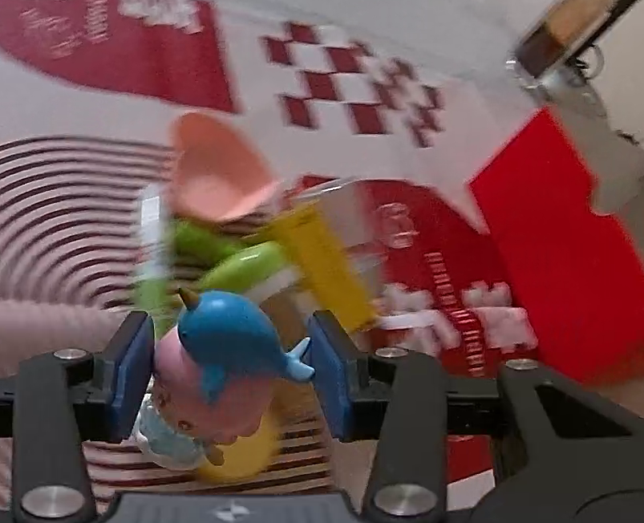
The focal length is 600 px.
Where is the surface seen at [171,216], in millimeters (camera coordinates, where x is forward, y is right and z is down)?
(306, -78, -23)

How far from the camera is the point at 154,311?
0.258 m

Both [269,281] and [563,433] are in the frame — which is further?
[269,281]

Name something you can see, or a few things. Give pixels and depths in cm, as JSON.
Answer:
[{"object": "pink scoop", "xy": [217, 168], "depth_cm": 34.8}]

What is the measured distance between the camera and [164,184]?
0.308m

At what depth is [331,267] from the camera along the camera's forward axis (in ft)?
1.006

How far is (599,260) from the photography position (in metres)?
0.414

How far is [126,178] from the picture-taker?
0.315 metres

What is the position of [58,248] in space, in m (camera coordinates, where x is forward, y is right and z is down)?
(0.270, -0.125, -0.004)

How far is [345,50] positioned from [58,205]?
0.315 m

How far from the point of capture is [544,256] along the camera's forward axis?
456 mm

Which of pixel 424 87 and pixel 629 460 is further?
pixel 424 87

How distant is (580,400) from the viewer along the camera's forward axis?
0.291ft

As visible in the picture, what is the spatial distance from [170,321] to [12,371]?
0.074 meters

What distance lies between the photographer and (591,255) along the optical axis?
16.54 inches

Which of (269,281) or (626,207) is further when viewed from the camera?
(626,207)

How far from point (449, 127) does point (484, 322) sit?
225 millimetres

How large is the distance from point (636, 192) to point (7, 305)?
66.2cm
